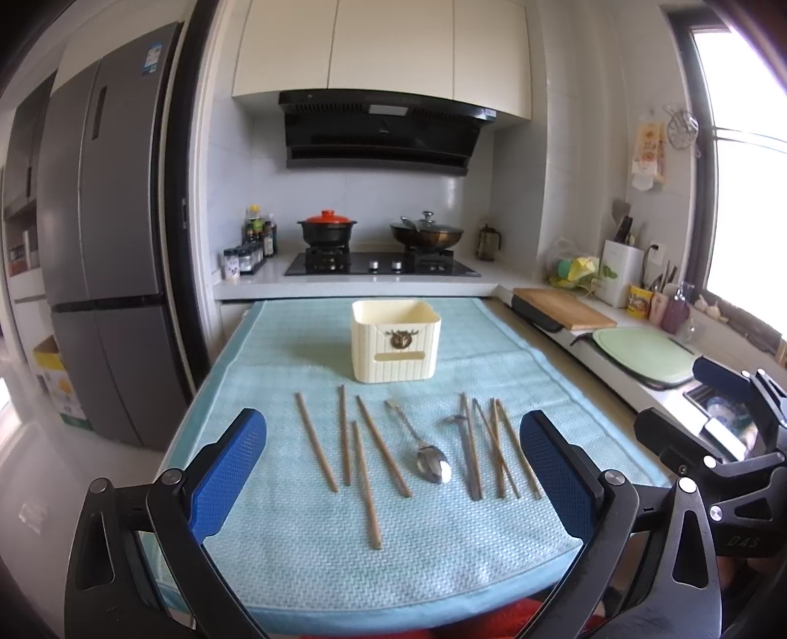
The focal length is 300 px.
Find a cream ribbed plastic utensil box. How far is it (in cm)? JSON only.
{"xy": [394, 334], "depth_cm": 53.7}
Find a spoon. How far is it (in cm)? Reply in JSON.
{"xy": [433, 462], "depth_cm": 38.0}
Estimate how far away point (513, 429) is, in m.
0.461
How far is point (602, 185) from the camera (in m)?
0.900
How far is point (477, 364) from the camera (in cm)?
65.6
